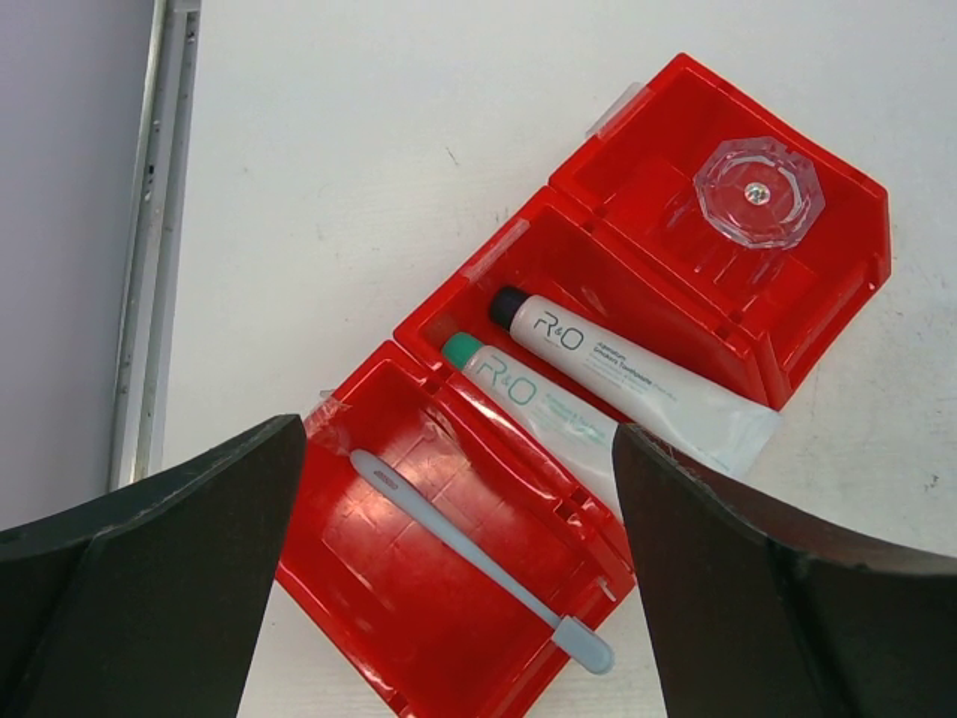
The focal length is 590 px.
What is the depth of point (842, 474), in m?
0.35
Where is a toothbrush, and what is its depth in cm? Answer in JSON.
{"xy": [573, 636], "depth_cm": 27.4}
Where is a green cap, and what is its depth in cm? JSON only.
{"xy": [464, 344], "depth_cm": 34.4}
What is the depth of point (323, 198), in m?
0.41
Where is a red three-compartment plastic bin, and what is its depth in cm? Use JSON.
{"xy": [616, 243], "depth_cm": 30.9}
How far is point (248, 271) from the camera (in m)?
0.40
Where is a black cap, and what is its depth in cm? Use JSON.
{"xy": [506, 302], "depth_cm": 34.8}
